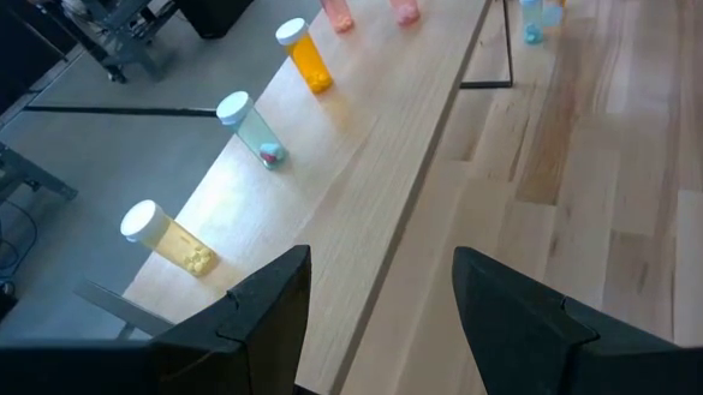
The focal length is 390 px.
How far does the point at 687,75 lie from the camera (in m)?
0.381

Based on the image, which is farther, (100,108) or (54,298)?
(100,108)

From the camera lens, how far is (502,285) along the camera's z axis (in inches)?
3.15

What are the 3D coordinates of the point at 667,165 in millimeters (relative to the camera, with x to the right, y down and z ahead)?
(279, -29, 338)

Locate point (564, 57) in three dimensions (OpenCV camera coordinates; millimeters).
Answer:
(253, -168, 459)

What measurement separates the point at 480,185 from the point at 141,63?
3574mm

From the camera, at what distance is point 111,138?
2.883m

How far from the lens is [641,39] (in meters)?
0.430

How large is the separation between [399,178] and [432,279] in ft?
0.480

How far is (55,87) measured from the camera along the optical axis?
4.158 metres

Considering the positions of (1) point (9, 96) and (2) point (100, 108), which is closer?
(2) point (100, 108)

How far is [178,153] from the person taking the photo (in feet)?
7.812

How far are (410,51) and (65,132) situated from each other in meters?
3.918

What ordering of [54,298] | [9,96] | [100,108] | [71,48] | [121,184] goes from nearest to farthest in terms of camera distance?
[54,298], [121,184], [100,108], [9,96], [71,48]

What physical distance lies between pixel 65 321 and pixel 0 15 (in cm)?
329.3

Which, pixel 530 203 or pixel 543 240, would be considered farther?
pixel 530 203

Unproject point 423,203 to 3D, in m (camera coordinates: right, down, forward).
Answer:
(0.077, 0.006, 0.416)

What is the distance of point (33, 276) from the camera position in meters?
2.206

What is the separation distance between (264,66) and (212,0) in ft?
3.170

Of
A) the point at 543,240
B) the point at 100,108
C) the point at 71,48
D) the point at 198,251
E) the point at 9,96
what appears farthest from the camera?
the point at 71,48

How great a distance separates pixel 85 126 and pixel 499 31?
3.633 m

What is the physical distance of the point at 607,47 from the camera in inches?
17.37

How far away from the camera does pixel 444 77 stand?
0.980 feet
